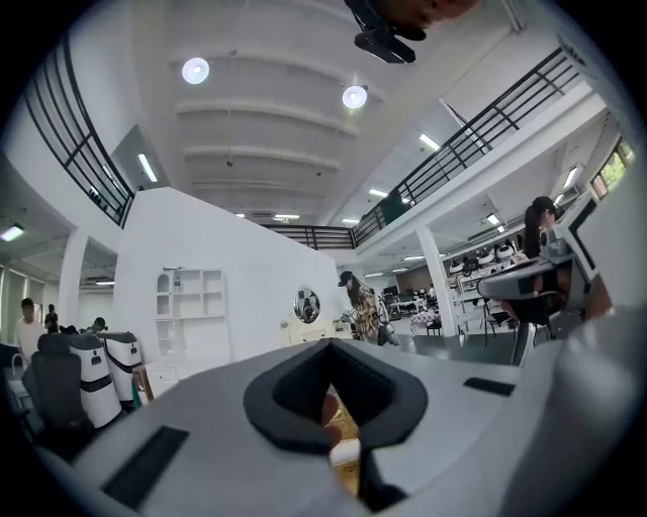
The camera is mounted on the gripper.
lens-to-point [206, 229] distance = 201 cm
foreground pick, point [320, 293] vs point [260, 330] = Point [260, 330]
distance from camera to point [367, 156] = 417 cm
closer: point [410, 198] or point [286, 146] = Point [410, 198]
